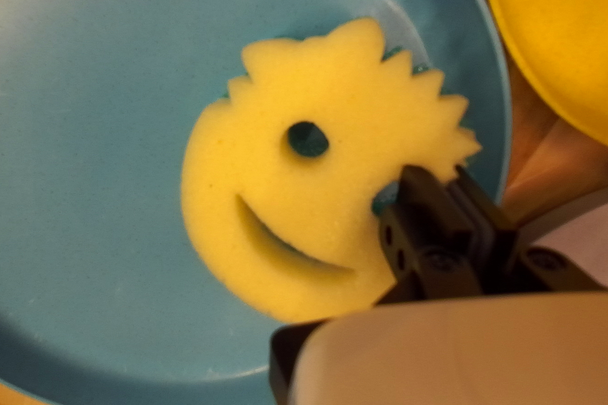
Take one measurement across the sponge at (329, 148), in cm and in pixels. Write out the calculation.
Physical size ≈ 9.4 cm
Opposite edges: (235, 295), (387, 58)
Apparent size = sqrt((387 - 235)^2 + (295 - 58)^2) = 282 px
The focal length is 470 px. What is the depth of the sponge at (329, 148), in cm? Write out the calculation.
Distance from the camera = focal length * physical size / apparent size = 470 * 9.4 / 282 = 15.7 cm
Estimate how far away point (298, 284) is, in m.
0.167
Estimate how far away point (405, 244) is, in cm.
12.8
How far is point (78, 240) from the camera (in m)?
0.211
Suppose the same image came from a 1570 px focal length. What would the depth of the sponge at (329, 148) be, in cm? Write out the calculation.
Distance from the camera = focal length * physical size / apparent size = 1570 * 9.4 / 282 = 52.3 cm
